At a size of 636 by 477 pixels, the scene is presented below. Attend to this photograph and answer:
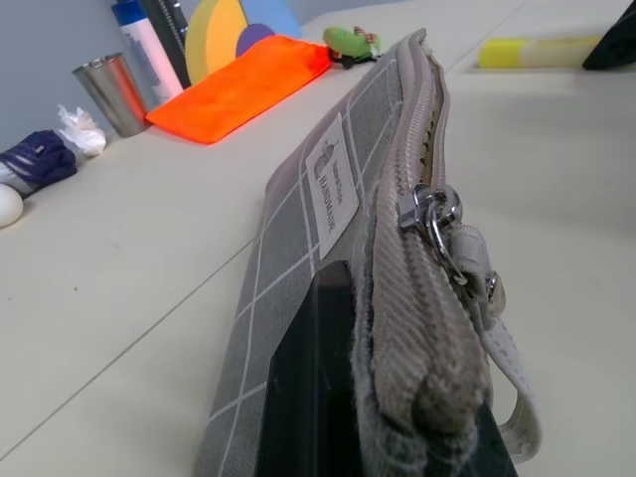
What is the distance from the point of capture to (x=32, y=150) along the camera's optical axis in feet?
1.337

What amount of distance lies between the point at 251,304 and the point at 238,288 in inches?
2.06

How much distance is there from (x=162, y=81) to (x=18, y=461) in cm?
46.0

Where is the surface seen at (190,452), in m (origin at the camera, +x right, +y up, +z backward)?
(-0.045, -0.075, -0.136)

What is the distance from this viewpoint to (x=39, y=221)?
1.187 feet

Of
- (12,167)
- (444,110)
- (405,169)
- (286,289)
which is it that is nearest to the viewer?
(405,169)

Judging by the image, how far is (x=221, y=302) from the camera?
0.654ft

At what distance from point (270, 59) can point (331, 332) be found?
1.530ft

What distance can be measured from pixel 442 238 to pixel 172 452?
0.128 metres

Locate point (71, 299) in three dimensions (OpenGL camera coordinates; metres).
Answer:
(-0.154, -0.038, -0.240)

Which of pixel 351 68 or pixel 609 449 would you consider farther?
pixel 351 68

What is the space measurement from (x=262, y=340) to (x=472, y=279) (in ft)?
0.276

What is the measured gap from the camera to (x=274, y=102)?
42.2 cm

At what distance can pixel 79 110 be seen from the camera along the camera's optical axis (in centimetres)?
45.3

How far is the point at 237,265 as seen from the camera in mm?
219

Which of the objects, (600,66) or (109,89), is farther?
(109,89)

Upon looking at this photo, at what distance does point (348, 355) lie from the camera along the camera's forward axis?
62mm

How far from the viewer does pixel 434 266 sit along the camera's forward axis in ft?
0.212

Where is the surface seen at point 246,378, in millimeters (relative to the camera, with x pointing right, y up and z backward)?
(-24, -47, -131)

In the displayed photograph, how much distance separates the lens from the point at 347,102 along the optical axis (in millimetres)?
157

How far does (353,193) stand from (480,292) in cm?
6.3

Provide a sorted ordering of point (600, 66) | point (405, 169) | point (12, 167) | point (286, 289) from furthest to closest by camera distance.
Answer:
point (12, 167) → point (600, 66) → point (286, 289) → point (405, 169)

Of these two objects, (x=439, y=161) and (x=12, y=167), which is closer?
(x=439, y=161)
